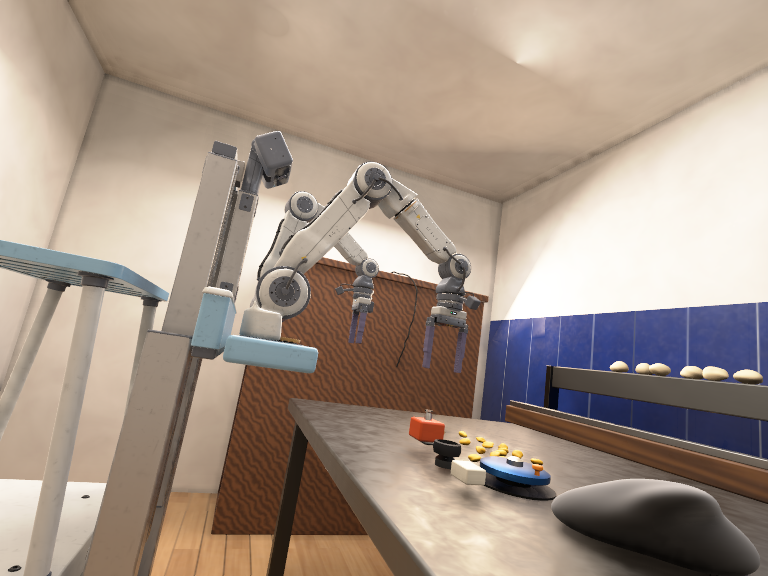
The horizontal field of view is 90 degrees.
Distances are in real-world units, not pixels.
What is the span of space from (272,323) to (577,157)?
110.71 inches

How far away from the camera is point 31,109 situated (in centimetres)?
202.0

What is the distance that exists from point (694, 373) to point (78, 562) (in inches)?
85.06

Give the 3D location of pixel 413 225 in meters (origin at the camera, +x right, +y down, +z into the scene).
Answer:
(0.071, -0.149, 0.922)

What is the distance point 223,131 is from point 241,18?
39.91 inches

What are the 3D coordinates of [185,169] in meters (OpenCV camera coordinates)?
(-1.439, -0.859, 2.795)

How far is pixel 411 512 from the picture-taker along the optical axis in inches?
26.65

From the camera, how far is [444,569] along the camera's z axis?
1.645 feet

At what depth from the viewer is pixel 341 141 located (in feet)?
10.122

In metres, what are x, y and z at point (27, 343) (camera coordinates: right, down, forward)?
(-0.897, 0.140, 0.971)

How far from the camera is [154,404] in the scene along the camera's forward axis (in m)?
0.722

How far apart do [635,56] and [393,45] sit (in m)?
1.212

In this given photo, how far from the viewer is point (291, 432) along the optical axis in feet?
7.445

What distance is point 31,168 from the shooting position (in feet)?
6.976

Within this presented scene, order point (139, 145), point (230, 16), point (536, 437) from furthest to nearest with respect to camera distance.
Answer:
point (139, 145), point (230, 16), point (536, 437)

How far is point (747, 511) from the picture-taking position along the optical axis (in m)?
1.070

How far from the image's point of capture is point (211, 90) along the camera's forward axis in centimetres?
269.8

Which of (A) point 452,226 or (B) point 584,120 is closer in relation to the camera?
(B) point 584,120

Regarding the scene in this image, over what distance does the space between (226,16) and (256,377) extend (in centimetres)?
197.6

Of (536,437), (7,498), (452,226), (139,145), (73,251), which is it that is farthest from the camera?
(452,226)

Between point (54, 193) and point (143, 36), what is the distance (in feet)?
3.626

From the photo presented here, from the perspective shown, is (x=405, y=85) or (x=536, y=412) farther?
(x=405, y=85)

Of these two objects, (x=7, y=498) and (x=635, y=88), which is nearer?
(x=7, y=498)
